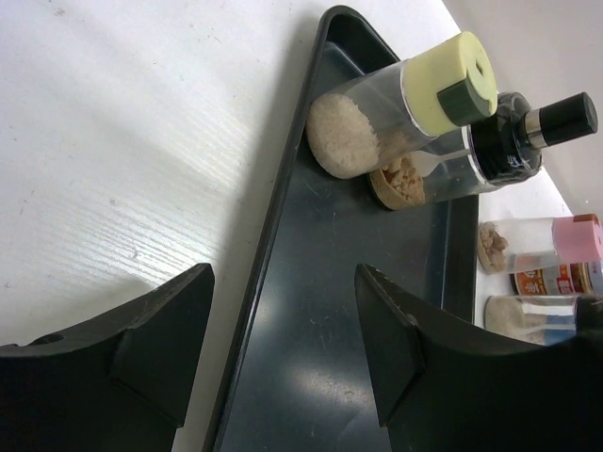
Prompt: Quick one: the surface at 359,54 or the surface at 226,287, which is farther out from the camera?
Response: the surface at 359,54

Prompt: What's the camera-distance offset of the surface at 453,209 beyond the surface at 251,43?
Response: 0.148 m

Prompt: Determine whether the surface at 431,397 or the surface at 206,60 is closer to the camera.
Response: the surface at 431,397

